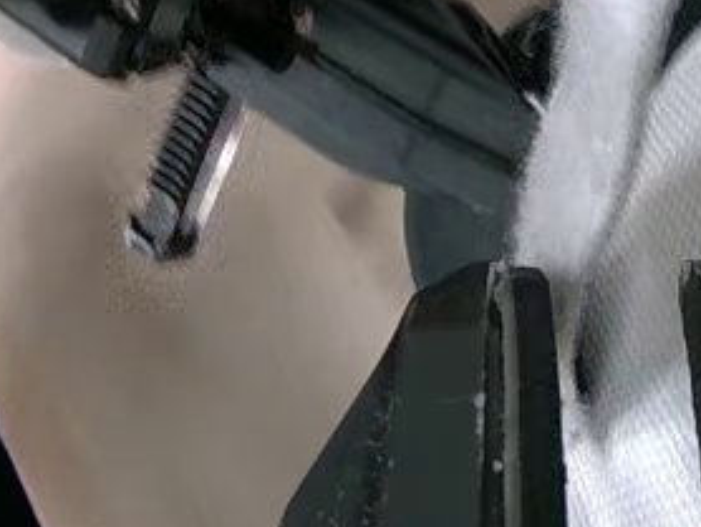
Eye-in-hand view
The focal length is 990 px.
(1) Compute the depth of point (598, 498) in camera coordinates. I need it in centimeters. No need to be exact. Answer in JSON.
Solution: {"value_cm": 11}
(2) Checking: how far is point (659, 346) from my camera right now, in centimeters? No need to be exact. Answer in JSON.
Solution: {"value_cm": 10}
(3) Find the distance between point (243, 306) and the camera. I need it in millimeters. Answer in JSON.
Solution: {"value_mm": 246}
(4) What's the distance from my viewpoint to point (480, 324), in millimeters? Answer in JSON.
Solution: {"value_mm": 79}
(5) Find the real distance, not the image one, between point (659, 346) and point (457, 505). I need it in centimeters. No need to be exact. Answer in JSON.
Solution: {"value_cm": 5}
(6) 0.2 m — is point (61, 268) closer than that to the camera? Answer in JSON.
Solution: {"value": false}
